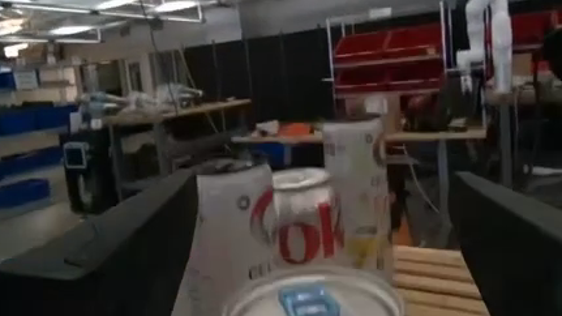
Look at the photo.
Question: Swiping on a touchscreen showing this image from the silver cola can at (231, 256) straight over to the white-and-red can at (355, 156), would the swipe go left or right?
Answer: right

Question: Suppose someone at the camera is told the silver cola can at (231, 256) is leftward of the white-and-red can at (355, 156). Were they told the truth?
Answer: yes

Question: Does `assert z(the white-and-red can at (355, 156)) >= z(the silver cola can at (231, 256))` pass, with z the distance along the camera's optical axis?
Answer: yes

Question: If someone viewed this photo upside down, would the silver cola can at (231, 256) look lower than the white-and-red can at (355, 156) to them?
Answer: no

